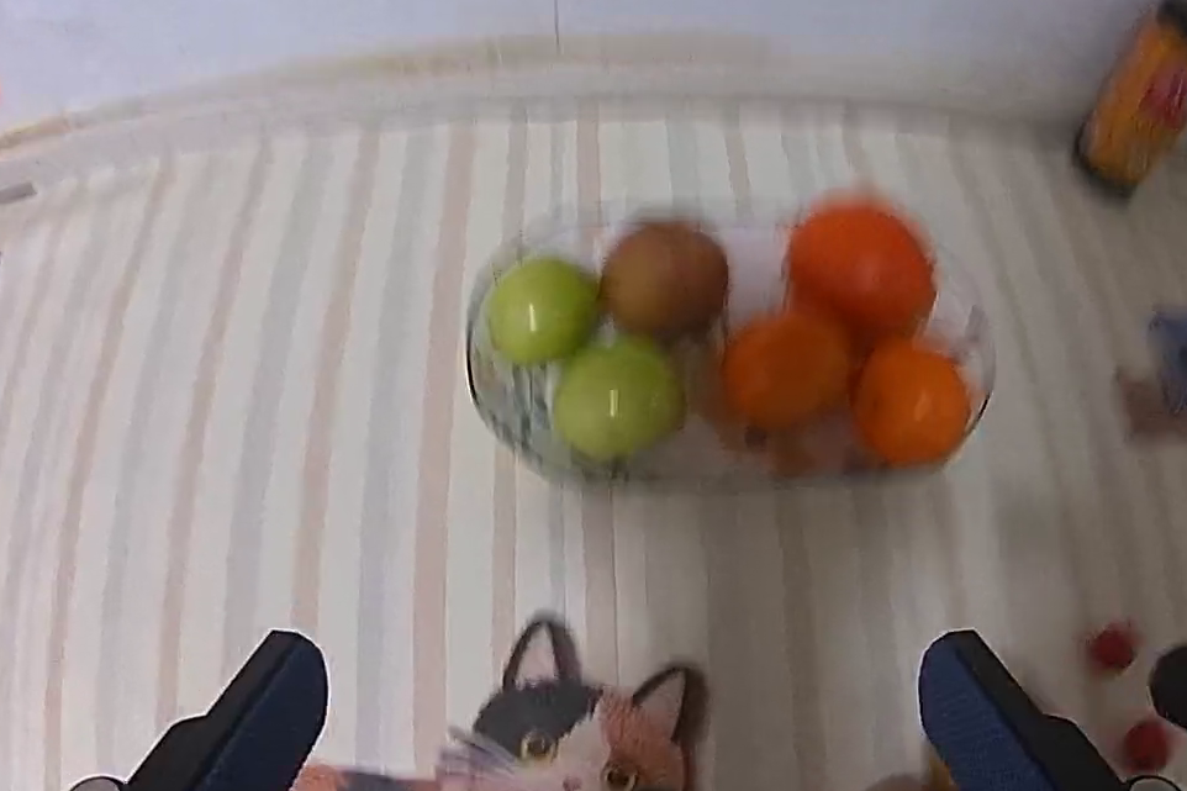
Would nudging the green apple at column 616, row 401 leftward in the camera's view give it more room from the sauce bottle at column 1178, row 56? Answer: Yes
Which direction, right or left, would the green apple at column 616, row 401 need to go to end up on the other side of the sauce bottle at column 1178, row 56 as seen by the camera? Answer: Right
